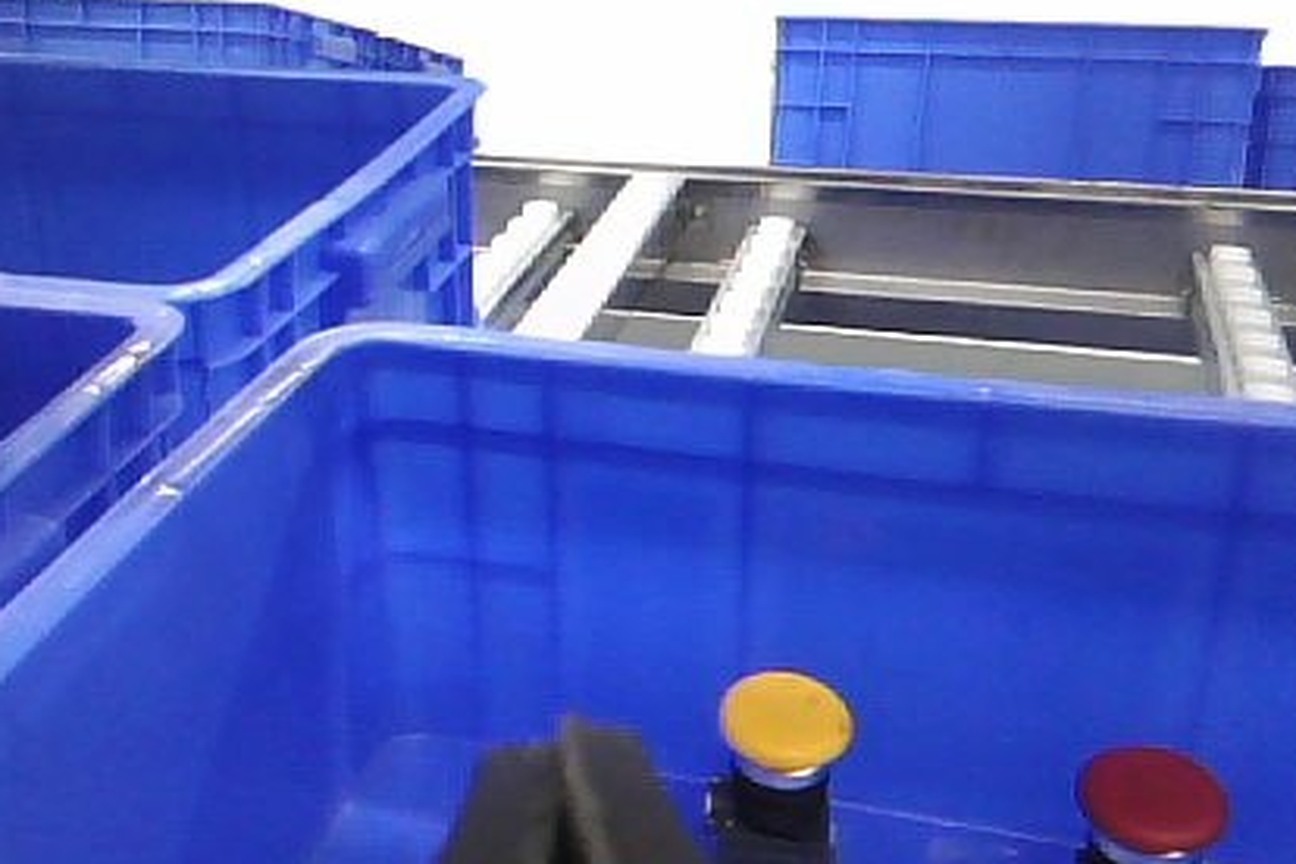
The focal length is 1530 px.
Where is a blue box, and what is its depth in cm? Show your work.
Position in the image: (878, 92)
Endpoints: (778, 94), (1250, 107)
Apparent span = sqrt((1250 - 778)^2 + (107 - 94)^2) = 472 px
True span ≈ 34.3 cm
Depth = focal length * true span / apparent span = 1530 * 34.3 / 472 = 111.2 cm
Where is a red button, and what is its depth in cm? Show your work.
Position in the image: (1150, 796)
Endpoints: (1078, 799), (1225, 799)
Apparent span = 1225 - 1078 = 147 px
True span ≈ 3.7 cm
Depth = focal length * true span / apparent span = 1530 * 3.7 / 147 = 38.5 cm
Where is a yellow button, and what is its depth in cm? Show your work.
Position in the image: (787, 724)
Endpoints: (721, 721), (853, 721)
Apparent span = 853 - 721 = 132 px
True span ≈ 3.7 cm
Depth = focal length * true span / apparent span = 1530 * 3.7 / 132 = 42.9 cm
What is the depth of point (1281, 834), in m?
0.464
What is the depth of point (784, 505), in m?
0.463
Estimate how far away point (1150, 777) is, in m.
0.408
